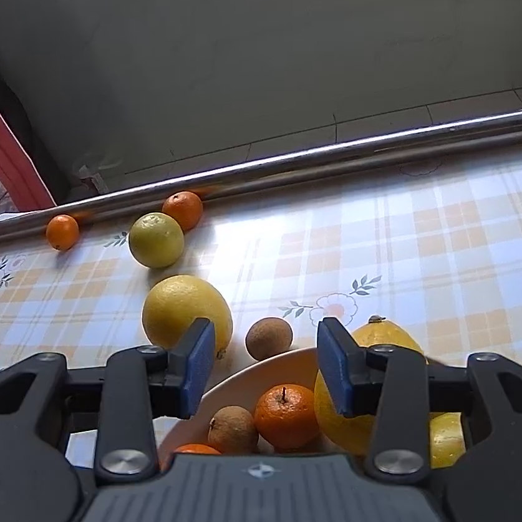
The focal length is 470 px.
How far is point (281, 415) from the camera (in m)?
0.217
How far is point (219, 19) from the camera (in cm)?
131.2
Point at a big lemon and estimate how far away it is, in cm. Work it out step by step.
Pixel: (183, 298)
Edge pixels: (142, 306), (231, 319)
Size in pixels = sqrt((231 - 142)^2 + (319 - 306)^2) = 90 px
Real size ≈ 5.7 cm
Depth = focal length * real size / size in pixels = 470 * 5.7 / 90 = 29.8 cm
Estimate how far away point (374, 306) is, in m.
0.288
